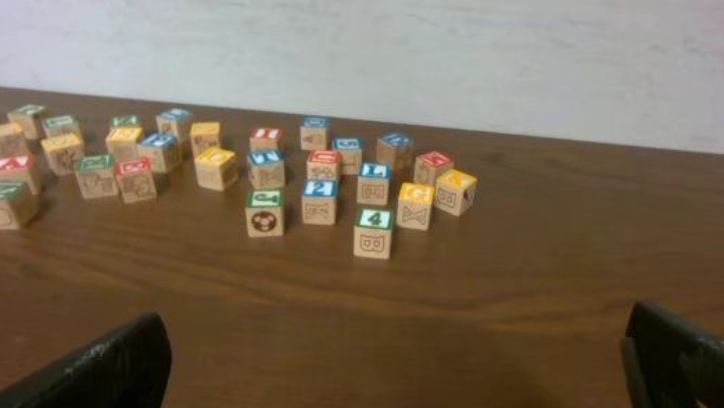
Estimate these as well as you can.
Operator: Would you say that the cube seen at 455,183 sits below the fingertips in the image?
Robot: no
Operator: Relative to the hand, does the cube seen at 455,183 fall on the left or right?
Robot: right
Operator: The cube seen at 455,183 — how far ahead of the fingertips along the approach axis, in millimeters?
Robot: 322
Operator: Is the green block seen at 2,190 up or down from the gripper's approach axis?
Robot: down
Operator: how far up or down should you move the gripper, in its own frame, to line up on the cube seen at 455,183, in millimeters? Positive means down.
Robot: 105
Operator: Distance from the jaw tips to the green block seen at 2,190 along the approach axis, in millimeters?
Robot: 261
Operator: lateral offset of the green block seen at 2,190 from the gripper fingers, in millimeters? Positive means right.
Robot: -323
